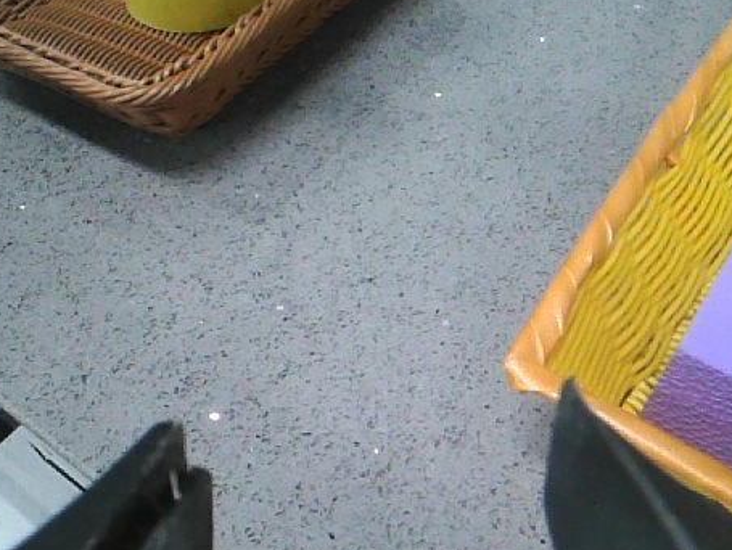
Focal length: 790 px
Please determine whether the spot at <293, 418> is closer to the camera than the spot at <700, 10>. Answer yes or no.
yes
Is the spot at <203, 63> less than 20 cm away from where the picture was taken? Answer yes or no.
no
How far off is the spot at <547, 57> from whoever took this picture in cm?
approximately 49.8 cm
